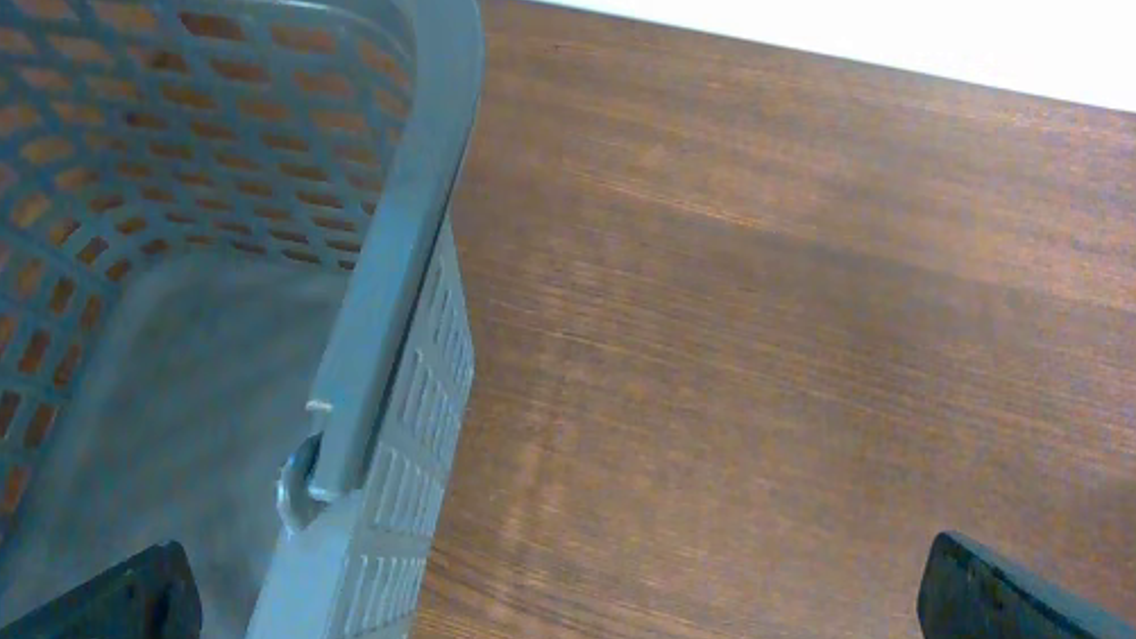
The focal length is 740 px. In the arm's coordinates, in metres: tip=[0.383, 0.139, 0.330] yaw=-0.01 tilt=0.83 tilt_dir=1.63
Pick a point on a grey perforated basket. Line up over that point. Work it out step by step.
Grey perforated basket: pixel (157, 91)
Going straight down, the gripper lands at: (607, 601)
Gap right in the picture ≈ -0.188 m
Gap up in the picture ≈ 0.202 m
Picture right, in the arm's axes = (cos(yaw), sin(yaw)) = (cos(-0.01), sin(-0.01)) = (1.000, -0.010)
Picture up, in the arm's axes = (-sin(yaw), cos(yaw)) = (0.010, 1.000)
Move = gap right × picture right + gap up × picture up = -0.188 × (1.000, -0.010) + 0.202 × (0.010, 1.000) = (-0.186, 0.204) m
New position = tip + move = (0.383, 0.139) + (-0.186, 0.204) = (0.197, 0.343) m
Distance to move = √((-0.186)² + 0.204²) = 0.276 m
Already lined up (within 0.02 m)? 0.276 ≥ 0.02, so no
